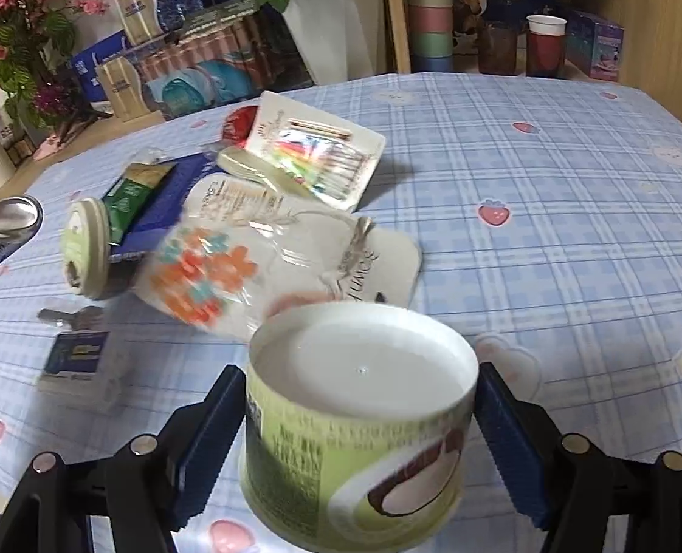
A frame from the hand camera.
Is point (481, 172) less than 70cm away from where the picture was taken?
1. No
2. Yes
2. Yes
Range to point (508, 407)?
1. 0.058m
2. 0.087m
2. 0.087m
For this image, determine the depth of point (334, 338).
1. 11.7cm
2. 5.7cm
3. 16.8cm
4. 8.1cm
1. 11.7cm
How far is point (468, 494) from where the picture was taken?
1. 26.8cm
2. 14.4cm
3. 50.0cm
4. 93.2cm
2. 14.4cm
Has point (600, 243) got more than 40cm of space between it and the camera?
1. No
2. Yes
1. No
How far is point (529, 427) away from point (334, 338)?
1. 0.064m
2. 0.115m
1. 0.064m
